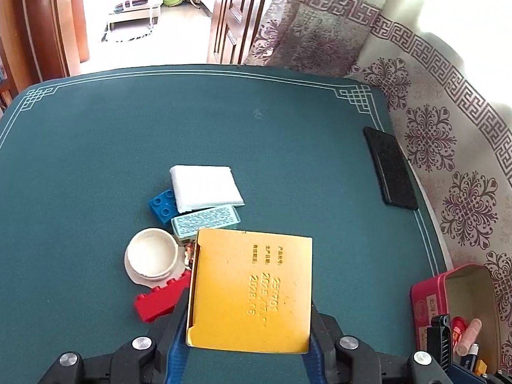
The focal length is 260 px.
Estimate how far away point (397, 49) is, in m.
0.333
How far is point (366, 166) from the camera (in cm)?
36.8
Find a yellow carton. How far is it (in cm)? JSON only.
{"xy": [250, 291], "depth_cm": 9.2}
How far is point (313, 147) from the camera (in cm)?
36.0
